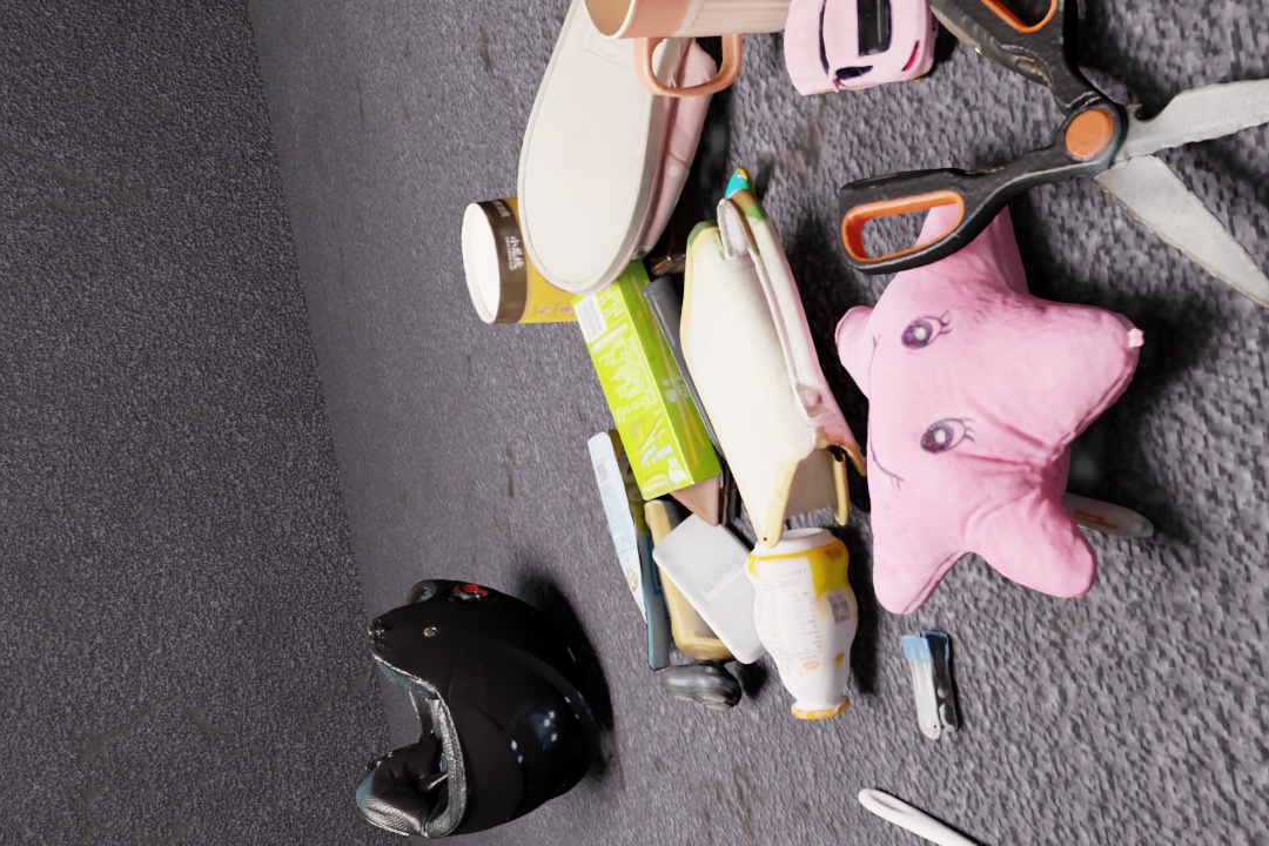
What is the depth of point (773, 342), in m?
0.555
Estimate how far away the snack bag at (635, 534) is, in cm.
86.8
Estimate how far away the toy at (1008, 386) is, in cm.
46.6
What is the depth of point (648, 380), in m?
0.737
